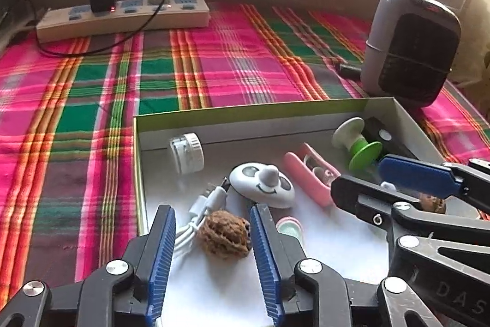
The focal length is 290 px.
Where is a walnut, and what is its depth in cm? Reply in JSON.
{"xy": [224, 235], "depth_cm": 14.3}
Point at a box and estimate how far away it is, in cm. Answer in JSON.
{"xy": [213, 298], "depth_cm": 13.9}
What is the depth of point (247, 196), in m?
0.169
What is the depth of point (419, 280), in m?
0.066
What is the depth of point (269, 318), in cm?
13.2
